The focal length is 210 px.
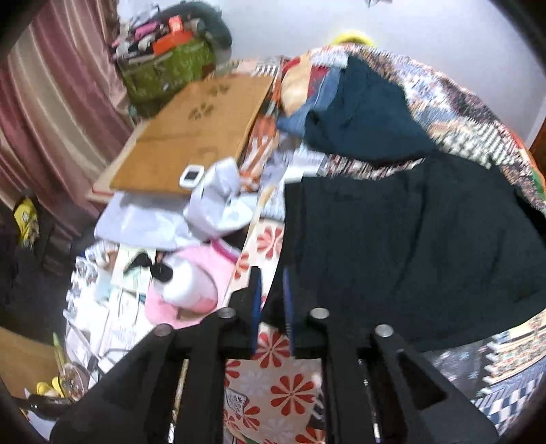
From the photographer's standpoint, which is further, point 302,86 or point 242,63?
point 242,63

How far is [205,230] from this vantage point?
0.33m

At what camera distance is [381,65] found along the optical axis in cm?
48.0

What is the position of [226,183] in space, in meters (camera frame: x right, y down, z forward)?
(-0.081, -0.061, 0.346)

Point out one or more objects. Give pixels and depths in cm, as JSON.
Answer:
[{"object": "wooden lap desk", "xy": [195, 133], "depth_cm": 43.7}, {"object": "pants", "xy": [410, 246], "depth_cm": 17.8}]

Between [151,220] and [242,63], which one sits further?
[242,63]

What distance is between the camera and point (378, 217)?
0.21 meters

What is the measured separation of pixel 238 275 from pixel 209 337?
171mm

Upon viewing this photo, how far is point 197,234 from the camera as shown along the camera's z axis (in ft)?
1.24

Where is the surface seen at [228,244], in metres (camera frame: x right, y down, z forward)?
(-0.076, 0.041, 0.339)

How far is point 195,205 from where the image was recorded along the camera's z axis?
311mm

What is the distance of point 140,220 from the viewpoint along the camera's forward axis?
1.401 ft

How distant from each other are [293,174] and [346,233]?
0.432 ft

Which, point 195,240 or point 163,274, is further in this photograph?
point 195,240

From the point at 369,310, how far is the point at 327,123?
0.993ft

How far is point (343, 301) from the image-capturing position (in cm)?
17.4

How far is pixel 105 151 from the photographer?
93.9 cm

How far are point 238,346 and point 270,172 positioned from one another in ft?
1.18
